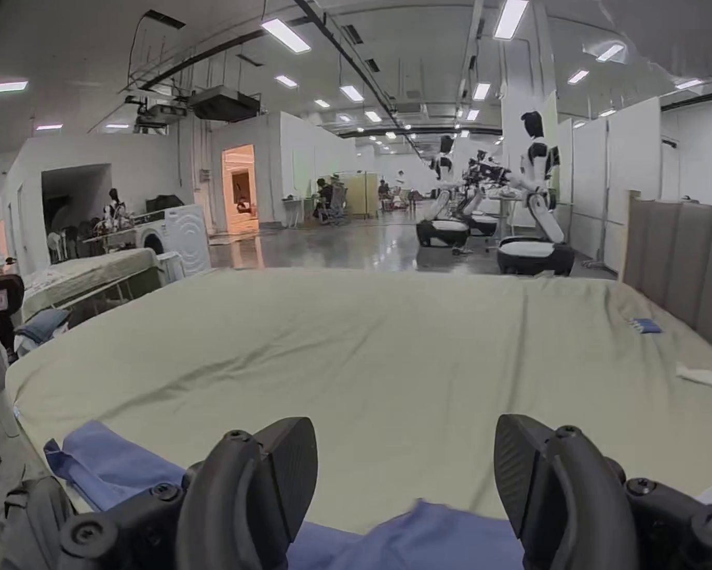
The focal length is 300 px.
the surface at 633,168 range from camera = 178 cm
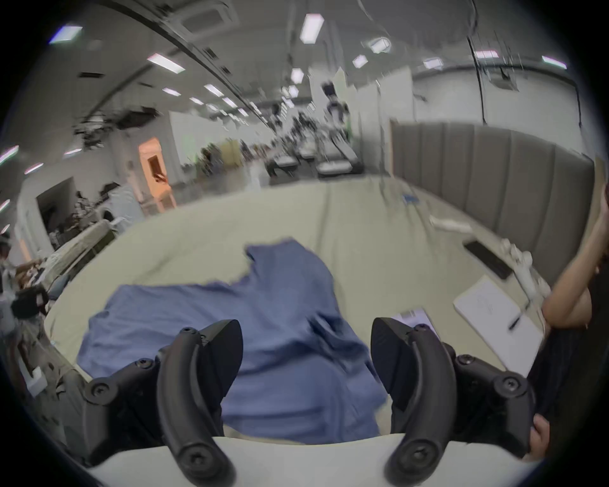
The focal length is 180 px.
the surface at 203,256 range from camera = 46 cm
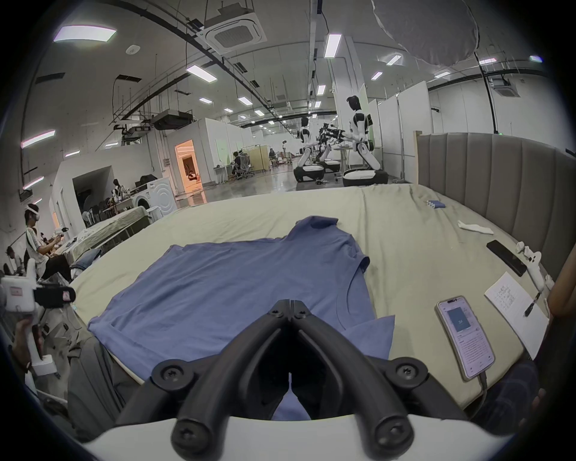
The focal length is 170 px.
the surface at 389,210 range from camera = 60 cm
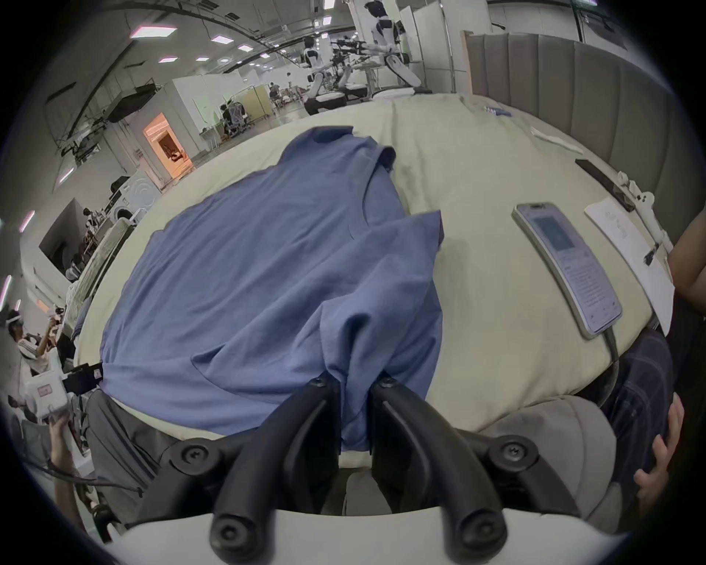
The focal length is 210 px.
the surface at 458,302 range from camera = 14 cm
